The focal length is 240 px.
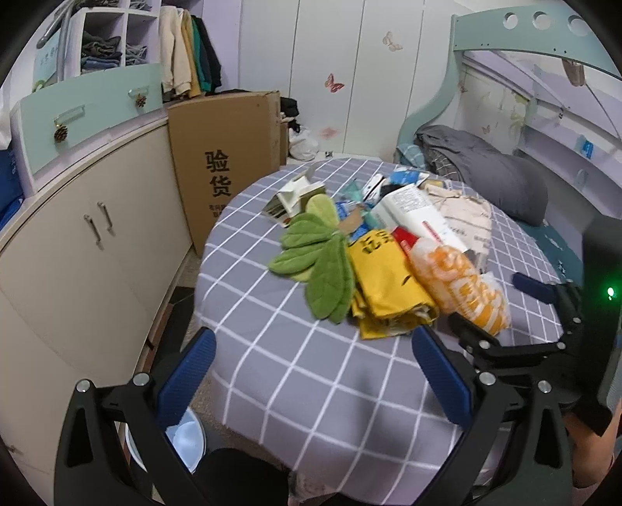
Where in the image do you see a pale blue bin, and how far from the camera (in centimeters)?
[186,440], 54.5 centimeters

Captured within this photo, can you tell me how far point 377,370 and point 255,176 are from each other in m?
0.95

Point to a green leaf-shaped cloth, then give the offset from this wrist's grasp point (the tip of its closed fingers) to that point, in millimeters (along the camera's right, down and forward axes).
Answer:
(318, 265), offset (5, -30, 77)

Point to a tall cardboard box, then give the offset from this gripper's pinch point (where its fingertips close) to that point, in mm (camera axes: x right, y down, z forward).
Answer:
(225, 164), offset (-367, -438, 770)

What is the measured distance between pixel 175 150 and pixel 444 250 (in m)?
1.08

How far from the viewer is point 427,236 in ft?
0.72

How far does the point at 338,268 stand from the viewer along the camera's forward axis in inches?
7.71

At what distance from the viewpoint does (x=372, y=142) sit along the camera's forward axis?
1.51 metres

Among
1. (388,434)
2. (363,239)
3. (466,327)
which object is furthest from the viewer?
(363,239)

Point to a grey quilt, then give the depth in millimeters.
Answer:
(486,167), 945 millimeters

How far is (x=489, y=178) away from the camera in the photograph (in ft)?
3.07

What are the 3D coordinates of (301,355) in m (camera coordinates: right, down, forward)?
(-0.008, 0.071, 0.168)

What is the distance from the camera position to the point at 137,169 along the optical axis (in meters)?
0.66

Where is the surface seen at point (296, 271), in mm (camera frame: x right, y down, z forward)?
(-15, 11, 225)

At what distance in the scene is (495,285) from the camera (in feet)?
0.58

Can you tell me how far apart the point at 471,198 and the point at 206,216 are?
1.10m

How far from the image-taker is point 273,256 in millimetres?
246

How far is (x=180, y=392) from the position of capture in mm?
70

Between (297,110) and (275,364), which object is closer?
(275,364)

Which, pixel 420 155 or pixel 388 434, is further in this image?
pixel 420 155

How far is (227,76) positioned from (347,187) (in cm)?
140.8
